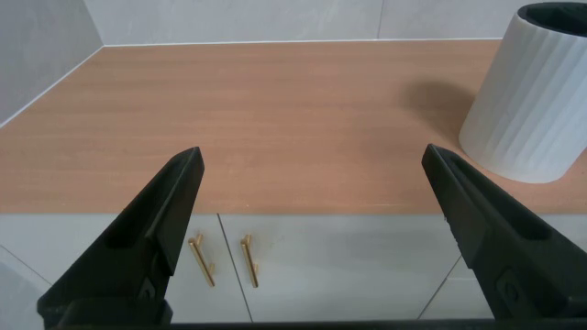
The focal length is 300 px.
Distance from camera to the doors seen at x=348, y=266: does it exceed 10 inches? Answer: Yes
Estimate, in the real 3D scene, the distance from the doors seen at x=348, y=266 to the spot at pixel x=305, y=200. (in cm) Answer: Looks like 19.5 centimetres.
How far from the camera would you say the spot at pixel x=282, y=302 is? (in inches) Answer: 27.2 inches, roughly.
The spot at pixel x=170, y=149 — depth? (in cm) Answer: Depth: 49.9 centimetres.
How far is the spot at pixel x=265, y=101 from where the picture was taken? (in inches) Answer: 23.4 inches or so.
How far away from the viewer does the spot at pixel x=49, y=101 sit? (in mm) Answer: Around 632 millimetres.
